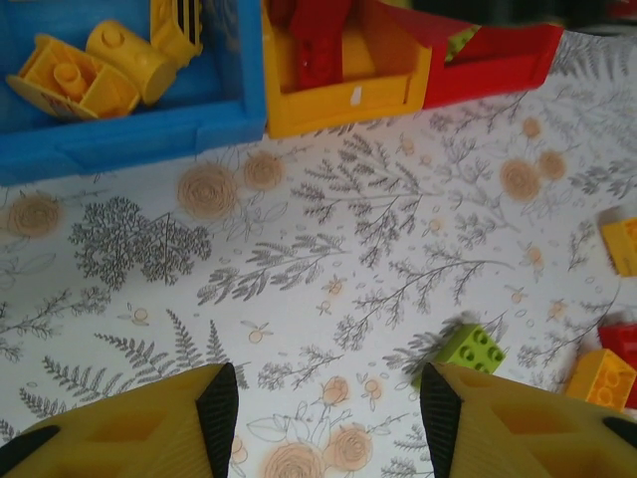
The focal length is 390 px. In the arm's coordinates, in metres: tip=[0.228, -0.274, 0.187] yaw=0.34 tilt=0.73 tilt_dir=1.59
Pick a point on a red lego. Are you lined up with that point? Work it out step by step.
Red lego: at (317, 24)
Where the gripper would land if lowered vertically: (258, 352)
Error right in the picture ≈ 0.031 m
Error up in the picture ≈ 0.221 m
Picture right, in the arm's axes = (cos(yaw), sin(yaw)) = (cos(0.34), sin(0.34)) = (0.943, 0.333)
Picture up, in the arm's axes = (-sin(yaw), cos(yaw)) = (-0.333, 0.943)
Move = error right × picture right + error up × picture up = 0.031 × (0.943, 0.333) + 0.221 × (-0.333, 0.943) = (-0.044, 0.219) m
Target = tip + move = (0.228, -0.274) + (-0.044, 0.219) = (0.184, -0.055) m
Length of the move = √((-0.044)² + 0.219²) = 0.223 m
Lined up (within 0.02 m)? 0.223 ≥ 0.02, so no
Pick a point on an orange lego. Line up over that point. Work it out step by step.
Orange lego: at (602, 378)
Where the gripper would land if lowered vertically: (258, 352)
Error right in the picture ≈ 0.257 m
Error up in the picture ≈ -0.026 m
Picture right, in the arm's axes = (cos(yaw), sin(yaw)) = (cos(0.34), sin(0.34)) = (0.943, 0.333)
Picture up, in the arm's axes = (-sin(yaw), cos(yaw)) = (-0.333, 0.943)
Move = error right × picture right + error up × picture up = 0.257 × (0.943, 0.333) + (-0.026) × (-0.333, 0.943) = (0.251, 0.061) m
Target = tip + move = (0.228, -0.274) + (0.251, 0.061) = (0.479, -0.213) m
Length of the move = √(0.251² + 0.061²) = 0.258 m
Lined up before the move (within 0.02 m)? 0.258 ≥ 0.02, so no
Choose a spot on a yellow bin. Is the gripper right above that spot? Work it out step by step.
Yellow bin: at (385, 64)
Where the gripper would land if lowered vertically: (258, 352)
Error right in the picture ≈ 0.091 m
Error up in the picture ≈ 0.215 m
Picture right, in the arm's axes = (cos(yaw), sin(yaw)) = (cos(0.34), sin(0.34)) = (0.943, 0.333)
Picture up, in the arm's axes = (-sin(yaw), cos(yaw)) = (-0.333, 0.943)
Move = error right × picture right + error up × picture up = 0.091 × (0.943, 0.333) + 0.215 × (-0.333, 0.943) = (0.014, 0.233) m
Target = tip + move = (0.228, -0.274) + (0.014, 0.233) = (0.242, -0.041) m
Length of the move = √(0.014² + 0.233²) = 0.233 m
Lined up (within 0.02 m)? 0.233 ≥ 0.02, so no
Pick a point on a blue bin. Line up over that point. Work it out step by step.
Blue bin: at (213, 107)
Where the gripper would land if lowered vertically: (258, 352)
Error right in the picture ≈ -0.035 m
Error up in the picture ≈ 0.139 m
Picture right, in the arm's axes = (cos(yaw), sin(yaw)) = (cos(0.34), sin(0.34)) = (0.943, 0.333)
Picture up, in the arm's axes = (-sin(yaw), cos(yaw)) = (-0.333, 0.943)
Move = error right × picture right + error up × picture up = -0.035 × (0.943, 0.333) + 0.139 × (-0.333, 0.943) = (-0.079, 0.119) m
Target = tip + move = (0.228, -0.274) + (-0.079, 0.119) = (0.149, -0.155) m
Length of the move = √((-0.079)² + 0.119²) = 0.143 m
Lined up before the move (within 0.02 m)? 0.143 ≥ 0.02, so no
